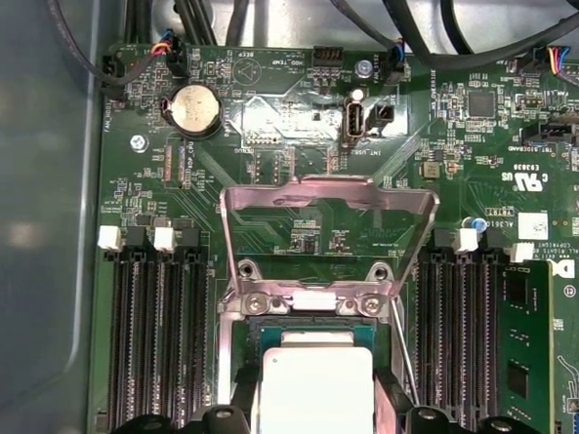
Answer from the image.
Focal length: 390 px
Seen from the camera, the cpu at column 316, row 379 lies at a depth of 14.3 cm.
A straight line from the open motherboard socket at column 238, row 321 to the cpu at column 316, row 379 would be 3.9 cm long.
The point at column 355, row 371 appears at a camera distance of 14.3 cm.
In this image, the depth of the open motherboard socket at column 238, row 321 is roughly 15.7 cm.
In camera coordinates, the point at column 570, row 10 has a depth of 18.5 cm.
